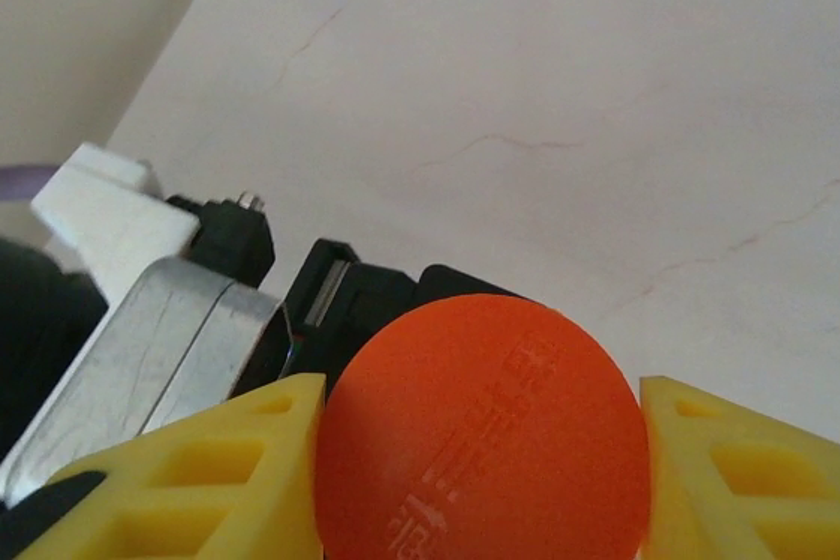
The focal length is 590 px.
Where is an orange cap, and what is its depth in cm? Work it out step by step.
Position in the image: (481, 436)
Edges: (319, 427), (644, 427)
Apparent size = 644 − 319 = 325 px
Real size ≈ 4.3 cm
Distance = focal length × real size / apparent size = 590 × 4.3 / 325 = 7.8 cm
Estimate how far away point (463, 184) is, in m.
0.42
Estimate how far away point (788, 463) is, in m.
0.07
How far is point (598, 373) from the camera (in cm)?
8.1
